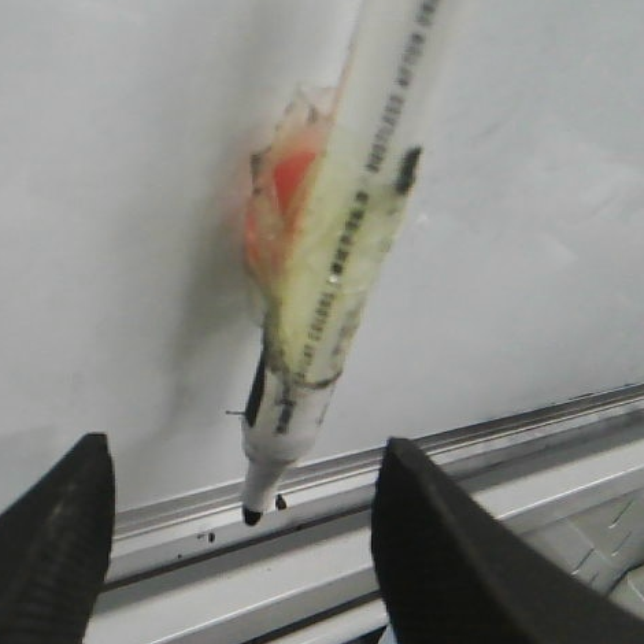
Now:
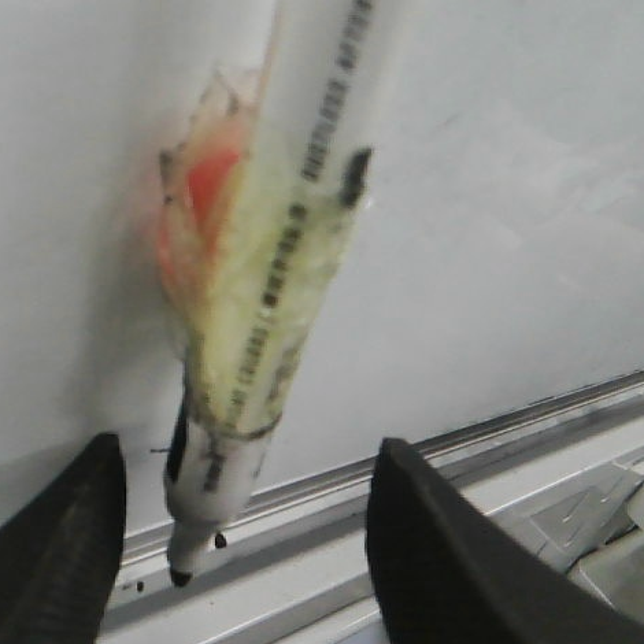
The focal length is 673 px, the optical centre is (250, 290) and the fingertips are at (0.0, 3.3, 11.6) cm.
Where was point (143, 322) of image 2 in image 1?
[228, 297]
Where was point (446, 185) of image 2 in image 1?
[492, 189]
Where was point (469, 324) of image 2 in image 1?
[511, 316]
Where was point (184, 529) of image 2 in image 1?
[258, 468]
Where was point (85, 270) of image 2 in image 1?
[187, 250]
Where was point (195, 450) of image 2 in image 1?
[270, 397]
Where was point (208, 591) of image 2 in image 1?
[266, 559]
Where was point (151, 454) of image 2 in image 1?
[226, 415]
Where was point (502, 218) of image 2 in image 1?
[544, 223]
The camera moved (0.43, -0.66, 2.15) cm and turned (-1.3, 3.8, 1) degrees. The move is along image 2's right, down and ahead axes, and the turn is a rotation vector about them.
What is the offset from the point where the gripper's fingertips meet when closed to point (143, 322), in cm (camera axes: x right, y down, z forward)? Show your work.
Match in image 1: (228, 297)
Lens distortion: small
Corrected for the turn = (228, 297) rotated by (1.3, -3.8, -1) degrees = (183, 282)
Disparity in x = 183 - 143 = 40 px
Pixels from centre = 183 - 250 = -67 px
Depth = (focal length * move right - pixels from centre * move ahead) / disparity = (673 * 0.43 - (-67) * 2.15) / 40 = (289.39 - (-144.05)) / 40 = 433.44 / 40 = 10.8 cm
Right of the camera = (x - centre x) * depth / focal length = (143 - 250) * 10.8 / 673 = -1.7 cm
Down from the camera = (y - centre y) * depth / focal length = (322 - 290) * 10.8 / 673 = 0.5 cm
Offset = (right, down, depth) - fingertips = (-1.7, 0.5, 10.8) - (0.0, 3.3, 11.6) = (-1.7, -2.8, -0.8) cm
Is that point where the fingertips would close? no
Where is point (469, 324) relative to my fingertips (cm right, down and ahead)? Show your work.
Match in image 1: (511, 316)
Lens distortion: small
Corrected for the turn = (511, 316) rotated by (1.3, -3.8, -1) degrees = (461, 296)
Disparity in y = 296 - 324 = -28 px
Pixels from centre = 296 - 290 = 6 px
Depth = (focal length * move down - pixels from centre * move ahead) / disparity = (673 * (-0.66) - 6 * 2.15) / (-28) = (-444.18 - 12.9) / (-28) = -457.08 / (-28) = 16.3 cm
Right of the camera = (x - centre x) * depth / focal length = (469 - 250) * 16.3 / 673 = 5.3 cm
Down from the camera = (y - centre y) * depth / focal length = (324 - 290) * 16.3 / 673 = 0.8 cm
Offset = (right, down, depth) - fingertips = (5.3, 0.8, 16.3) - (0.0, 3.3, 11.6) = (5.3, -2.5, 4.7) cm
Is that point where the fingertips would close? no
